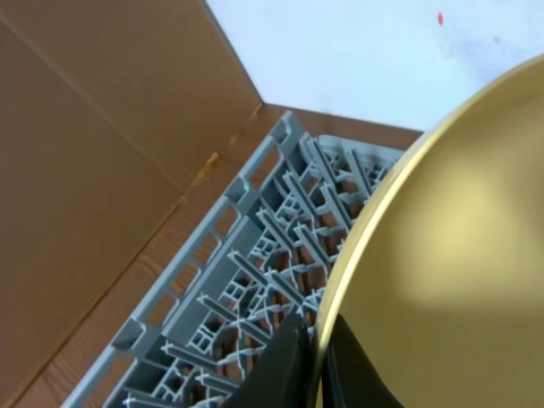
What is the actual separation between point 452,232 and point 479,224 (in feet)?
0.040

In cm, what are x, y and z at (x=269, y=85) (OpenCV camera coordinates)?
(-0.3, -19.4, 60.6)

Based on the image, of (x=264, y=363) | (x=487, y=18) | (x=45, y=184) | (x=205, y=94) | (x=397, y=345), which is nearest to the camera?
(x=264, y=363)

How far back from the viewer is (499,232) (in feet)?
0.426

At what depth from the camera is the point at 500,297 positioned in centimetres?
13.3

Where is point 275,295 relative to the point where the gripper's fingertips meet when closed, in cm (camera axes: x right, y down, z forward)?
(-0.3, 7.2, 33.4)

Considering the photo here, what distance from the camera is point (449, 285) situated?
0.421ft

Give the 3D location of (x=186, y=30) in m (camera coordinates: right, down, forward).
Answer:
(-0.118, -0.242, 0.524)

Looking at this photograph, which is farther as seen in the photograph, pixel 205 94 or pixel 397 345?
pixel 205 94

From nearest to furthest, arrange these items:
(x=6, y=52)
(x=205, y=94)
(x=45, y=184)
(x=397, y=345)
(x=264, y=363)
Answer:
(x=264, y=363) < (x=397, y=345) < (x=6, y=52) < (x=45, y=184) < (x=205, y=94)

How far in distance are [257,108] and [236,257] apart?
35.4 centimetres

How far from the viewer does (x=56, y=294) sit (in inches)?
20.45

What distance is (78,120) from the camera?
0.472 m

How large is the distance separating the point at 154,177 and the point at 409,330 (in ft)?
1.639

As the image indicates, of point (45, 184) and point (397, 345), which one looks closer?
point (397, 345)

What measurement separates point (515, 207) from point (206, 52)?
51.8 centimetres

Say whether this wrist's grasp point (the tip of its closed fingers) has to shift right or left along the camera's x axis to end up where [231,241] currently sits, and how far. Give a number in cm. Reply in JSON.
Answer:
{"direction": "left", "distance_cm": 5.4}

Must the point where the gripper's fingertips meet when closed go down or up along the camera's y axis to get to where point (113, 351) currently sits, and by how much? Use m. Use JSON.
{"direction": "down", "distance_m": 0.111}

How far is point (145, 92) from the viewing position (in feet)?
1.692

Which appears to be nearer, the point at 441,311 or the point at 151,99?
the point at 441,311

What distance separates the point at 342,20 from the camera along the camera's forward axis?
411mm

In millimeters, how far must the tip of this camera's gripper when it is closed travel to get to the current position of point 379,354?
41

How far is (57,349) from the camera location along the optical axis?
54.5cm

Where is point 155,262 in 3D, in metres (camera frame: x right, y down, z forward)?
(-0.170, 0.087, 0.565)

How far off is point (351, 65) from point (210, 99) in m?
0.236

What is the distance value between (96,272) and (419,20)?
0.524m

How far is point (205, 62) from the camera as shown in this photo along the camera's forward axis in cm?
56.0
